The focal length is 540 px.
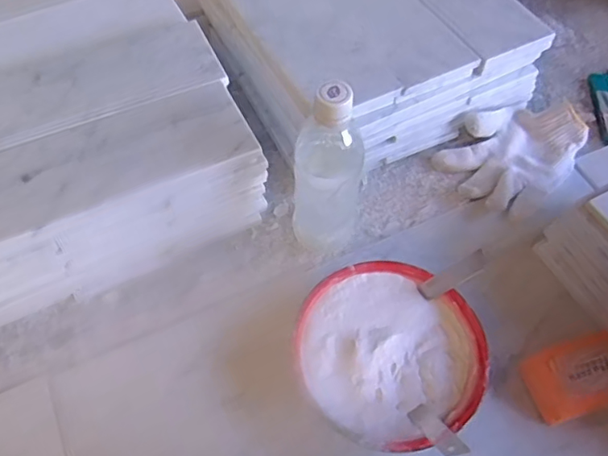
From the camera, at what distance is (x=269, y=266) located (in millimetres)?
565

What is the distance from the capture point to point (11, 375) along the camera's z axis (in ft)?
1.67

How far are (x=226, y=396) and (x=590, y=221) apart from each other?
37.2 cm

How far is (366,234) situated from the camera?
0.59 metres

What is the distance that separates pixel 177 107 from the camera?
0.52 meters

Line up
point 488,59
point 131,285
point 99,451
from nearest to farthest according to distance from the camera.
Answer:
1. point 99,451
2. point 131,285
3. point 488,59

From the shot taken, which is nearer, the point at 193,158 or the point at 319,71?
the point at 193,158

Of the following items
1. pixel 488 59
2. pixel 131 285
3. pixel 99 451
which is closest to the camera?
pixel 99 451

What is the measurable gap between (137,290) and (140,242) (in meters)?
0.05

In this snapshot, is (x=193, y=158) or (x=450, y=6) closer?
(x=193, y=158)

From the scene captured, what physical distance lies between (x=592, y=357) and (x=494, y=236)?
152 mm

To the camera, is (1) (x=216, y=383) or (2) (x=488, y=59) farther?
(2) (x=488, y=59)

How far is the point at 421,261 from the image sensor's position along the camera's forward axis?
563 millimetres

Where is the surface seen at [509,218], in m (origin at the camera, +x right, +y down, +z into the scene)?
(0.223, -0.010, 0.587)

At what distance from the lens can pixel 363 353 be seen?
47.7cm

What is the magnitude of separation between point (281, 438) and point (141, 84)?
363 mm

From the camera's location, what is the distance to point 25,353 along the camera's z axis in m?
0.52

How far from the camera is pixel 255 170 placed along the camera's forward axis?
0.53m

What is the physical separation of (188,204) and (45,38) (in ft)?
0.82

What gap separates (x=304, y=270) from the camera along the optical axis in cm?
56.4

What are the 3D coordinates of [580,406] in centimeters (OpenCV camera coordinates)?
(24.3, 15.7, 47.1)

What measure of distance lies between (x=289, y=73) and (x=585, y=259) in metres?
0.35

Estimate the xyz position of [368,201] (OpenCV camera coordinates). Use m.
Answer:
(0.073, -0.030, 0.615)
